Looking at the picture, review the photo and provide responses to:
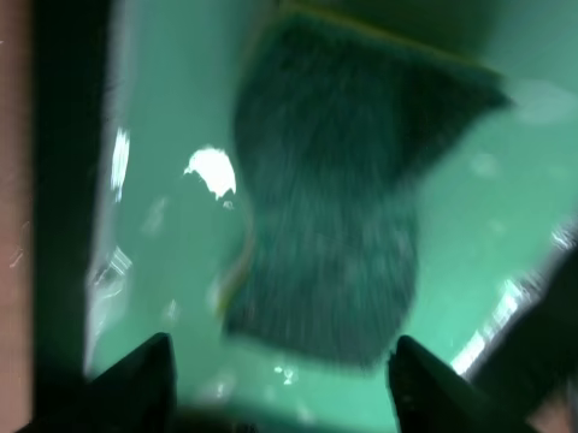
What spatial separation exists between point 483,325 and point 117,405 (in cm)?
16.1

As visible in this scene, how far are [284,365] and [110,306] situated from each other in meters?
0.087

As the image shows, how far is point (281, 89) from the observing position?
4.50 inches

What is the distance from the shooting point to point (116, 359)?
192mm

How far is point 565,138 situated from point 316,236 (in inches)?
3.62

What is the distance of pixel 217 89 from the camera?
12.9 cm

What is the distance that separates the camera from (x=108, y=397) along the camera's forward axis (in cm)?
6.2

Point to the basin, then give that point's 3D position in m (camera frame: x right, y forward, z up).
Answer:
(497, 168), at (0.074, 0.140, 0.017)

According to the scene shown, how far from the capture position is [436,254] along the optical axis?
158 mm

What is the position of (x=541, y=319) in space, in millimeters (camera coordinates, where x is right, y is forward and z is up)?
(109, 170, -45)

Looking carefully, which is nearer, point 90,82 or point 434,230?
point 90,82

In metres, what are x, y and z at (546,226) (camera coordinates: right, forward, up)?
(0.099, 0.151, -0.004)

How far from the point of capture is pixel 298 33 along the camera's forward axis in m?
0.114

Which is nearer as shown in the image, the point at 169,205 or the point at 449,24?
the point at 449,24

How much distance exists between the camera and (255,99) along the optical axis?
11.8 centimetres

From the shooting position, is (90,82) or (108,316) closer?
(90,82)

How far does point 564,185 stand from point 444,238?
0.045 metres

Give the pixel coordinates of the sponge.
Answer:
[329, 206]

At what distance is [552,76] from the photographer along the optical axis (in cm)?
12.4
